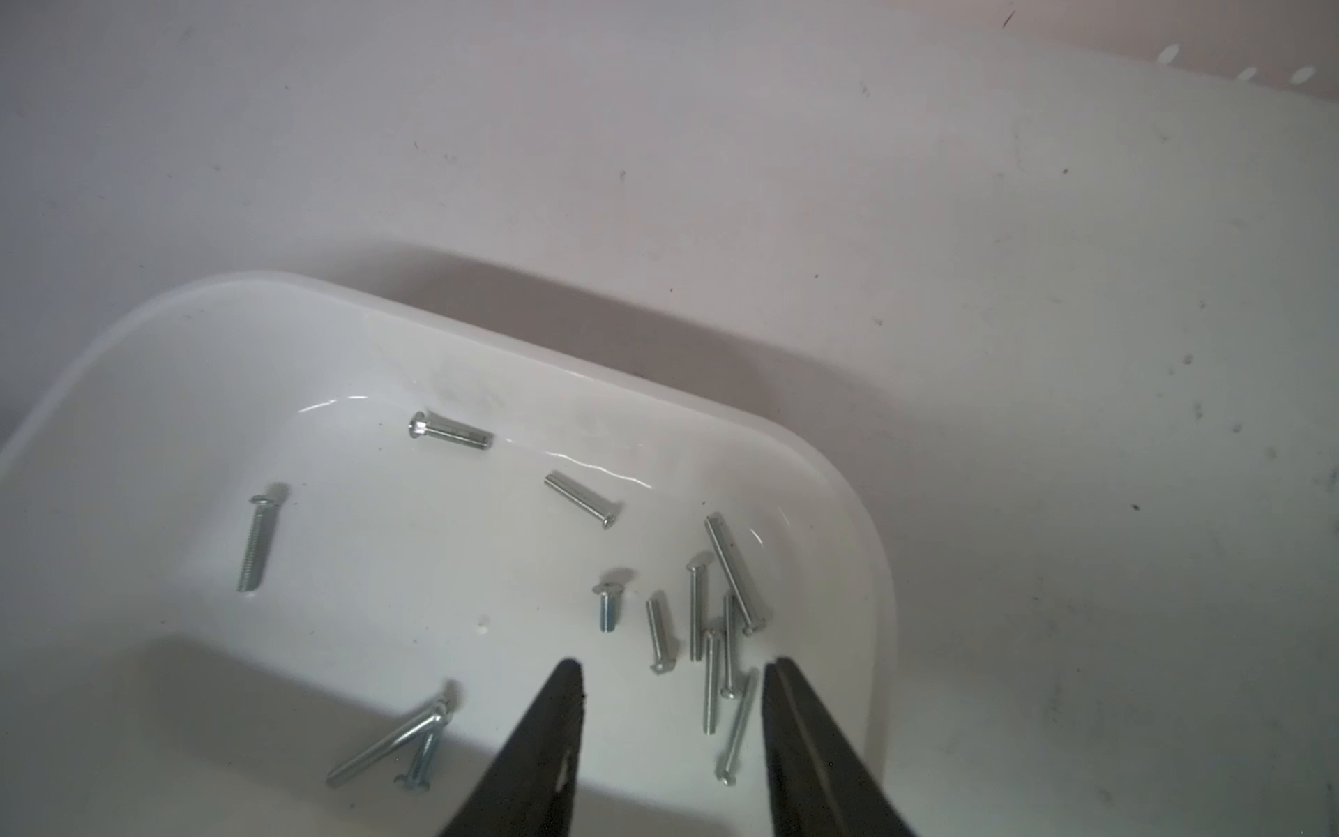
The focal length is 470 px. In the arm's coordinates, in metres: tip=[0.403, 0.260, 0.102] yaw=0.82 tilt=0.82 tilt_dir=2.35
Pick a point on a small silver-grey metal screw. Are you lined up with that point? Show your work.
Small silver-grey metal screw: pixel (662, 664)
Where the gripper would land if lowered vertically: (659, 646)
Offset right in the image ≈ 0.001 m
Offset up in the image ≈ -0.006 m
Image right, in the arm's axes = (cos(yaw), sin(yaw)) = (cos(0.82), sin(0.82)) = (0.682, 0.731)
Image up, in the arm's axes = (-sin(yaw), cos(yaw)) = (-0.731, 0.682)
Move = offset right × image right + offset up × image up = 0.001 × (0.682, 0.731) + (-0.006) × (-0.731, 0.682) = (0.005, -0.003) m
Goal = tip + move = (0.403, 0.260) + (0.005, -0.003) = (0.408, 0.257) m
Length of the move = √(0.005² + (-0.003)²) = 0.006 m
Lined up (within 0.02 m)? 0.006 < 0.02, so yes
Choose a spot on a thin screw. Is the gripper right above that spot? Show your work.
Thin screw: pixel (727, 759)
Where the gripper would land if lowered vertically: (659, 646)
Offset right in the image ≈ 0.025 m
Offset up in the image ≈ -0.034 m
Image right, in the arm's axes = (cos(yaw), sin(yaw)) = (cos(0.82), sin(0.82)) = (0.682, 0.731)
Image up, in the arm's axes = (-sin(yaw), cos(yaw)) = (-0.731, 0.682)
Move = offset right × image right + offset up × image up = 0.025 × (0.682, 0.731) + (-0.034) × (-0.731, 0.682) = (0.042, -0.005) m
Goal = tip + move = (0.403, 0.260) + (0.042, -0.005) = (0.445, 0.255) m
Length of the move = √(0.042² + (-0.005)²) = 0.042 m
Lined up (within 0.02 m)? 0.042 ≥ 0.02, so no
